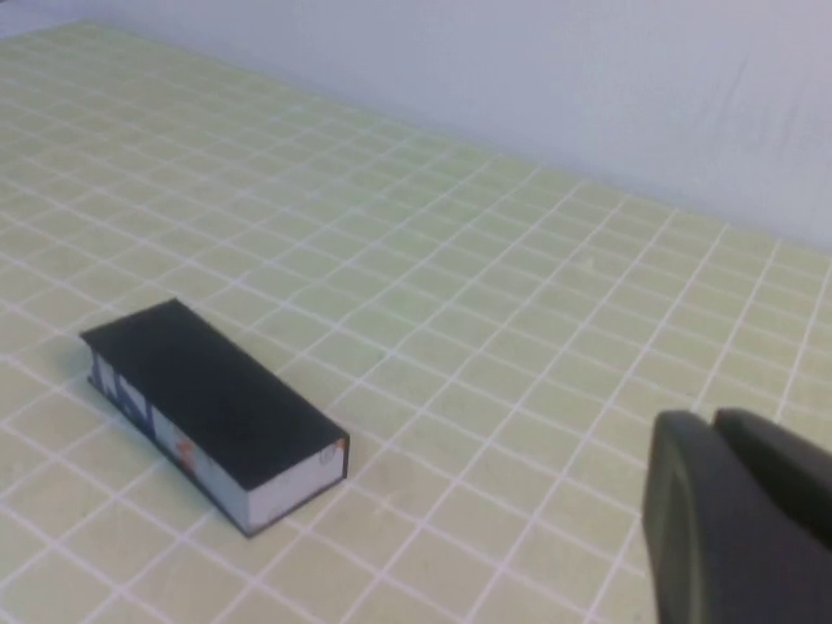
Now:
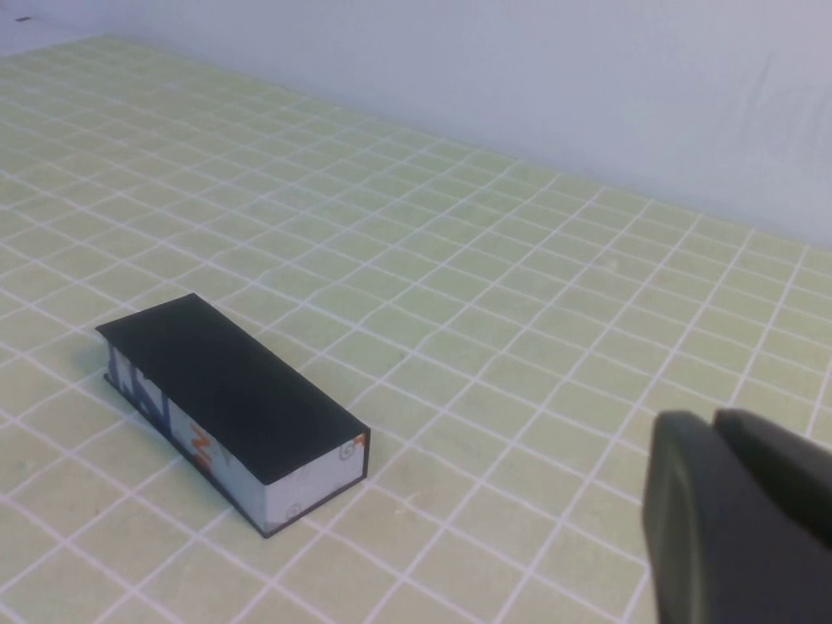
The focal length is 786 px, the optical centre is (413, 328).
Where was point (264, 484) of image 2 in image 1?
[246, 490]
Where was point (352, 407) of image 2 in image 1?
[332, 408]
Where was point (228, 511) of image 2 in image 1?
[212, 512]
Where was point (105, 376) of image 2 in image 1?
[89, 379]
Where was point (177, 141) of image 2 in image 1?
[157, 134]
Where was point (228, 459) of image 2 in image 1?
[211, 463]
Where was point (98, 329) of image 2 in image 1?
[81, 335]
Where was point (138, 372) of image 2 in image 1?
[121, 378]
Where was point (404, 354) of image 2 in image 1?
[384, 354]
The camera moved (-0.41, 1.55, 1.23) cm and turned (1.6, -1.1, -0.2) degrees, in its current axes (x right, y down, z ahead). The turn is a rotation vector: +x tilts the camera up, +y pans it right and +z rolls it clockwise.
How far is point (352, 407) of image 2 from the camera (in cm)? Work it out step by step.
Same point in image 1: (332, 408)
Lens distortion: small
Corrected for the turn = (332, 408) rotated by (-1.6, 1.1, 0.2) degrees = (347, 430)
Disparity in y = 430 − 407 = 23 px
Pixels from centre = 430 − 328 = 102 px
Depth = (focal length × move down − pixels from centre × move ahead) ÷ disparity = (786 × 1.55 − 102 × 1.23) ÷ 23 = (1218.3 − 125.46) ÷ 23 = 1092.84 ÷ 23 = 47.5 cm
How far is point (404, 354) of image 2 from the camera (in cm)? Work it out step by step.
Same point in image 1: (384, 354)
Lens distortion: small
Corrected for the turn = (384, 354) rotated by (-1.6, 1.1, 0.2) degrees = (399, 376)
Disparity in y = 376 − 354 = 22 px
Pixels from centre = 376 − 328 = 48 px
Depth = (focal length × move down − pixels from centre × move ahead) ÷ disparity = (786 × 1.55 − 48 × 1.23) ÷ 22 = (1218.3 − 59.04) ÷ 22 = 1159.26 ÷ 22 = 52.7 cm
